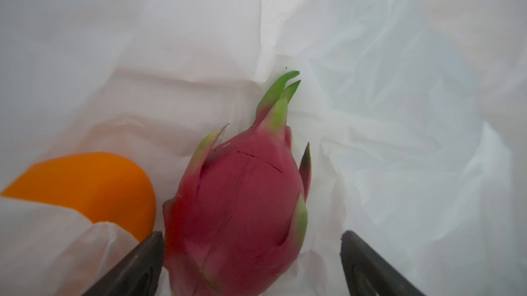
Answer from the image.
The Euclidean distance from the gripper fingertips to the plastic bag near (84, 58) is 162mm.
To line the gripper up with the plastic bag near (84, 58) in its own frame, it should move 118mm left and 69mm up.
